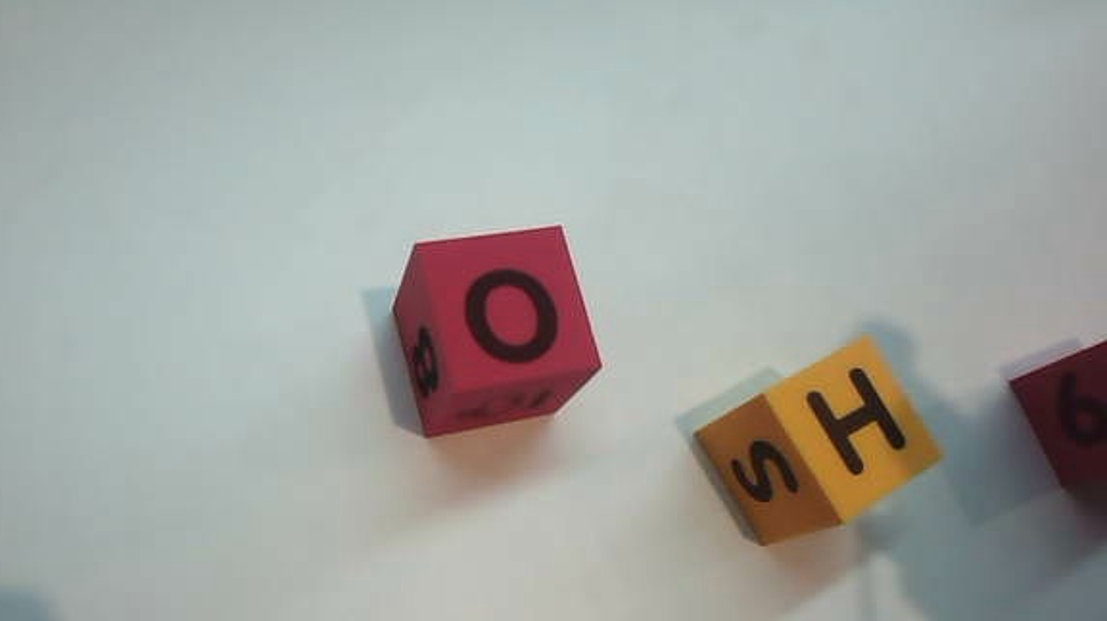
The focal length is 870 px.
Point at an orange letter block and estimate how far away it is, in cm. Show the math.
Pixel: (831, 439)
Endpoints: (735, 498), (904, 396)
Size in pixels = √((904 − 735)² + (498 − 396)²) = 197 px
Real size ≈ 6.8 cm
Distance from the camera = focal length × real size ÷ size in pixels = 870 × 6.8 ÷ 197 = 30.0 cm
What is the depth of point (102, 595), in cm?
26.8
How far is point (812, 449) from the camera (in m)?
0.29
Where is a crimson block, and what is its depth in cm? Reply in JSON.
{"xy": [1061, 395], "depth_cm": 36.1}
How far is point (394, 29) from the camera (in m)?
0.35
